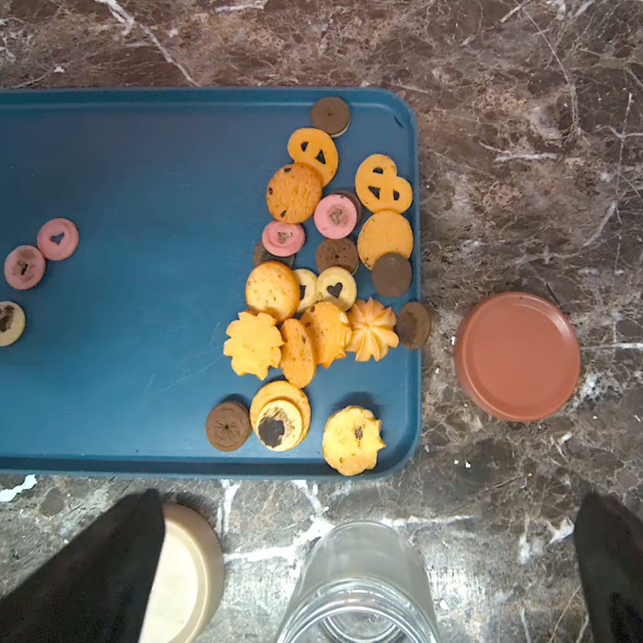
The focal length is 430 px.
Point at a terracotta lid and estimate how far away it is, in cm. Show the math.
Location: (518, 356)
Opposite edges: (454, 357), (580, 357)
Size in the image = 580 - 454 = 126 px
True size ≈ 8.5 cm
Depth = focal length · true size / size in the image = 430 · 8.5 / 126 = 29.0 cm
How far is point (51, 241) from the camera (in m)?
0.330
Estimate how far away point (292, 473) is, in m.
0.291
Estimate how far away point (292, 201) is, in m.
0.319
